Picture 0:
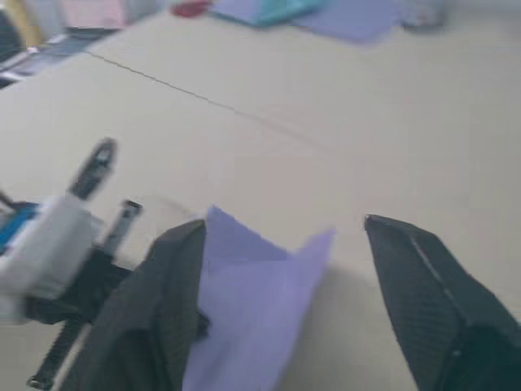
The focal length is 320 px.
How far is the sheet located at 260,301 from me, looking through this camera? ~22.2 centimeters.
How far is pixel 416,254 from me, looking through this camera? ~6.9 centimeters.
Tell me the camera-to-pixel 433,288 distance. ~6.3 centimeters.
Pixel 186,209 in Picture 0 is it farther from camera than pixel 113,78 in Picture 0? No.
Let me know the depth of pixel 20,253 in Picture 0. ~13.6 centimeters.
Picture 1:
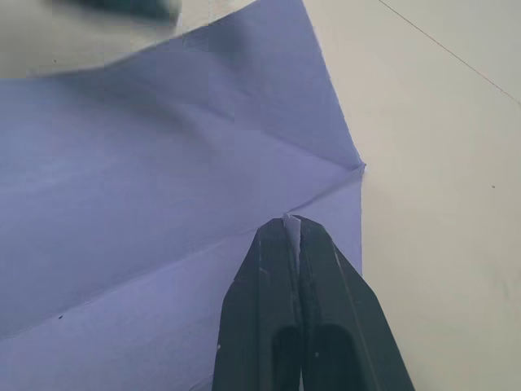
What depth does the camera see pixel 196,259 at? ~9.9 centimeters.
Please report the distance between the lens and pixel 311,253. ~7.1 centimeters.
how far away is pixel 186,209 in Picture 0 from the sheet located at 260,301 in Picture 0 ~10.6 centimeters.
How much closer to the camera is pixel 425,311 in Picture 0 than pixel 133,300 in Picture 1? 2.7 centimeters.
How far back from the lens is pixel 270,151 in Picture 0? ~32.4 centimeters.
